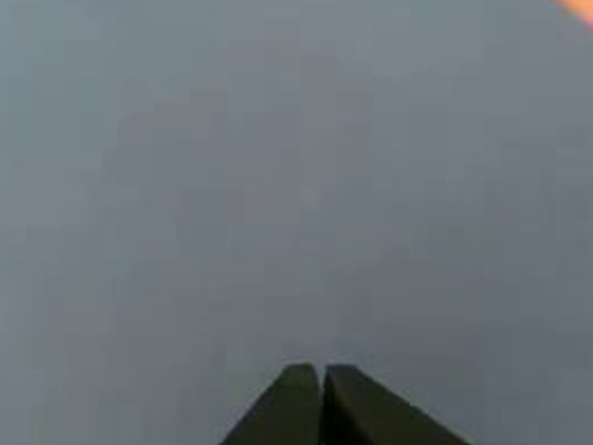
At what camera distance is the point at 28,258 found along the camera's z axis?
0.131m

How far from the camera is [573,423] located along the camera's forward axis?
12.8 centimetres

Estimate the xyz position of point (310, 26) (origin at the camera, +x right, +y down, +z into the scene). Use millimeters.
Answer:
(2, -37, 145)

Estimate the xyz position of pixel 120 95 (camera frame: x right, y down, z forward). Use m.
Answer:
(-0.034, -0.024, 0.140)

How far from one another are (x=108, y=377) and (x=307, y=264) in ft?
0.132

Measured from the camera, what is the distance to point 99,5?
0.475 feet

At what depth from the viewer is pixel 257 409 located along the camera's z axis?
0.280 feet

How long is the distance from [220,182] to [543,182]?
0.058 meters

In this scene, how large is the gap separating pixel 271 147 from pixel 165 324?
1.48 inches

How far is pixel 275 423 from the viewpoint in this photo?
0.081 m

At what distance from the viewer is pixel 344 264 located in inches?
5.24

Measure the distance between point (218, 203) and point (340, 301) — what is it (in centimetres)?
2.8

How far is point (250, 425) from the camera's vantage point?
0.263ft

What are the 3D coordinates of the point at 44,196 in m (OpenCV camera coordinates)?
(-0.047, -0.005, 0.134)

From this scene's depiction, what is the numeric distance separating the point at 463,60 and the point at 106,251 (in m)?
0.075

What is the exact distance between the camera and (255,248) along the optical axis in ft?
0.437

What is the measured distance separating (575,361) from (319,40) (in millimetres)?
74

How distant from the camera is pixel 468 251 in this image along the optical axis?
0.442 feet
